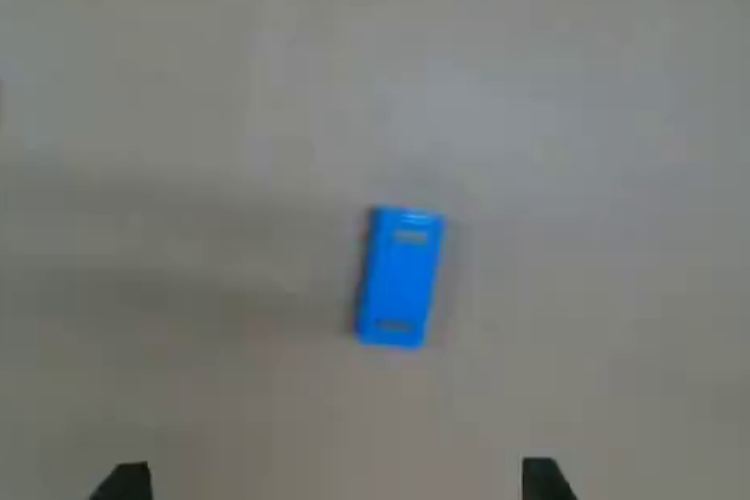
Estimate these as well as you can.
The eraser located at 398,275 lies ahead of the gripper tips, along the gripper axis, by 33.9 cm.
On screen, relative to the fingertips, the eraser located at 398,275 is higher.
